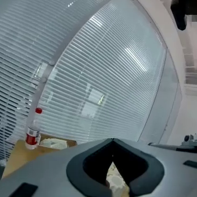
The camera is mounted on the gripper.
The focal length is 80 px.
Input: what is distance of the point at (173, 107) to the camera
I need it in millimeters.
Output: 1362
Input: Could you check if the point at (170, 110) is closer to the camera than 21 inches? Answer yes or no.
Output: No
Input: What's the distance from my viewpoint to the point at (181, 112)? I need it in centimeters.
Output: 167.2
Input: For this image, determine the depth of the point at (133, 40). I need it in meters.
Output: 0.617
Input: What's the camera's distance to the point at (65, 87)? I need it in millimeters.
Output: 462
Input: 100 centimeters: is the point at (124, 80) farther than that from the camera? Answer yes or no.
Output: No
